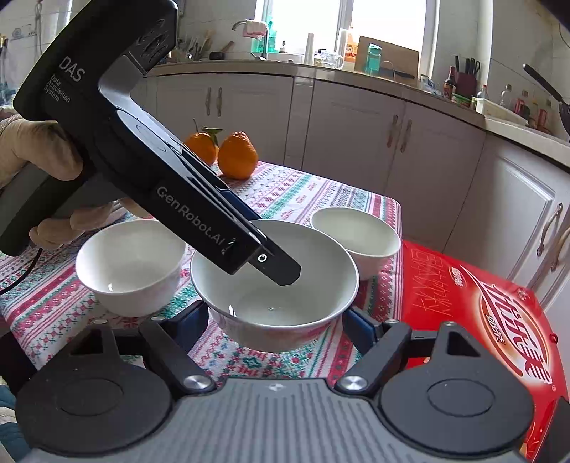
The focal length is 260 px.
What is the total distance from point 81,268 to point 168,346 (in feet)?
0.604

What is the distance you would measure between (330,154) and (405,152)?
0.328m

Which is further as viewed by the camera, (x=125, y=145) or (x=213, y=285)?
(x=213, y=285)

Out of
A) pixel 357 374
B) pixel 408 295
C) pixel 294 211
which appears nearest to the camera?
pixel 357 374

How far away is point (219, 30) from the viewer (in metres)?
1.284

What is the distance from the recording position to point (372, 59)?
99.9cm

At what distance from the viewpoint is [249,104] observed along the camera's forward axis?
1.069 m

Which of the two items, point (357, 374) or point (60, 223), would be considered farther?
point (60, 223)

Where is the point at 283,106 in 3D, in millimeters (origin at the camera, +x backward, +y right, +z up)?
(-1031, 33, 595)

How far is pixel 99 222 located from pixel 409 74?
1.553 meters

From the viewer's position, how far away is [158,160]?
83 millimetres

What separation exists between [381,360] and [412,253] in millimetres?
372

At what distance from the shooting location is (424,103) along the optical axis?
31.48 inches

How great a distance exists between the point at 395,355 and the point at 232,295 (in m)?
0.121

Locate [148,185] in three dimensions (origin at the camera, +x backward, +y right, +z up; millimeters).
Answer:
(-85, -45, 21)

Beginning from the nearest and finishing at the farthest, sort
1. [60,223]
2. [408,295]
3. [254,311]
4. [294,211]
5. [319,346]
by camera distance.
1. [60,223]
2. [254,311]
3. [319,346]
4. [408,295]
5. [294,211]

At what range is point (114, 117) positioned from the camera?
3.02 inches

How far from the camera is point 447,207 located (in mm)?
998

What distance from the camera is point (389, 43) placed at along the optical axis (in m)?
1.058

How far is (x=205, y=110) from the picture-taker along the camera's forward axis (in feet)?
3.750

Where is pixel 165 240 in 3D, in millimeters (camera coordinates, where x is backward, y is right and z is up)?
(-261, -115, 4)

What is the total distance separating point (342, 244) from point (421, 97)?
0.861 m

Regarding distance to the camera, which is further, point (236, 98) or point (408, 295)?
point (236, 98)
